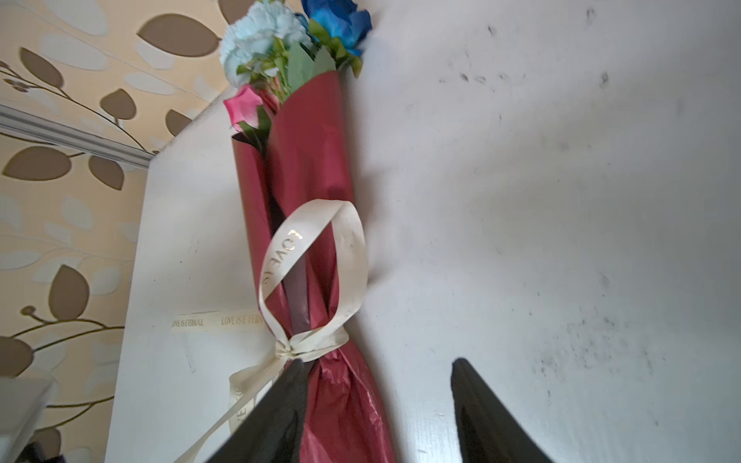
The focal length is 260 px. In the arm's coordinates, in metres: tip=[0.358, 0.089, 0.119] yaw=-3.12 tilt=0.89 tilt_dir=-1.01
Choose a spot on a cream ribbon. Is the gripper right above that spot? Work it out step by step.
Cream ribbon: at (299, 230)
Spot straight below the gripper: (457, 338)
Gap right in the picture ≈ -0.082 m
Gap up in the picture ≈ 0.069 m
Picture right, in the arm's axes = (cos(yaw), sin(yaw)) = (cos(-3.12), sin(-3.12)) = (-1.000, -0.022)
Picture up, in the arm's axes = (-sin(yaw), cos(yaw)) = (0.022, -1.000)
Move = gap right · picture right + gap up · picture up = -0.082 · (-1.000, -0.022) + 0.069 · (0.022, -1.000) = (0.084, -0.067) m
New position = tip + move = (0.358, 0.089) + (0.084, -0.067) = (0.442, 0.022) m
Distance to move = √(0.084² + (-0.067)²) = 0.107 m
Lined up (within 0.02 m)? 0.107 ≥ 0.02, so no
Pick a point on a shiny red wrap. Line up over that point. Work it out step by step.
Shiny red wrap: at (302, 172)
Spot straight below the gripper: (457, 338)
Gap right in the picture ≈ -0.113 m
Gap up in the picture ≈ 0.128 m
Picture right, in the arm's axes = (cos(yaw), sin(yaw)) = (cos(-3.12), sin(-3.12)) = (-1.000, -0.022)
Picture up, in the arm's axes = (-sin(yaw), cos(yaw)) = (0.022, -1.000)
Move = gap right · picture right + gap up · picture up = -0.113 · (-1.000, -0.022) + 0.128 · (0.022, -1.000) = (0.116, -0.126) m
New position = tip + move = (0.358, 0.089) + (0.116, -0.126) = (0.474, -0.037) m
Distance to move = √(0.116² + (-0.126)²) = 0.171 m
Lined up already (within 0.02 m)? 0.171 ≥ 0.02, so no
